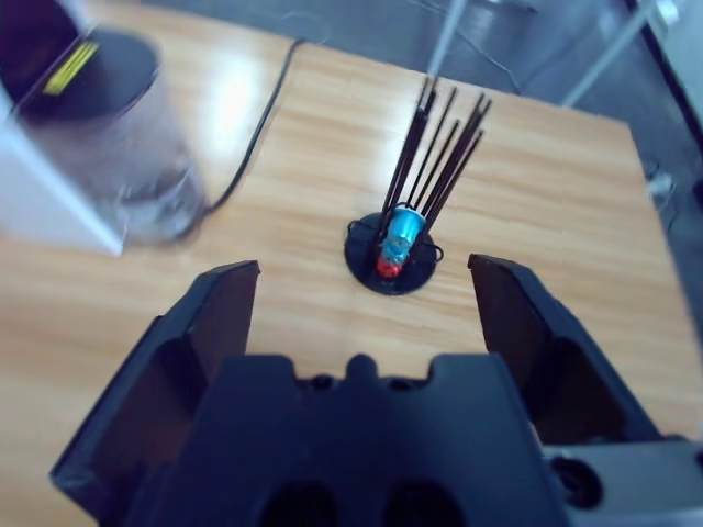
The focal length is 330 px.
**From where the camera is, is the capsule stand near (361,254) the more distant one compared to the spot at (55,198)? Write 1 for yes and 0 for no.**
1

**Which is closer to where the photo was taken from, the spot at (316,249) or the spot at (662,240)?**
the spot at (316,249)

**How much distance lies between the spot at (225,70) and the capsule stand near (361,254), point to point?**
359 mm

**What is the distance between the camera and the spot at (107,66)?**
222 mm

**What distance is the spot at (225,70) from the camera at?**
478 mm

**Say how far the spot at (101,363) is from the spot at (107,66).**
246 mm

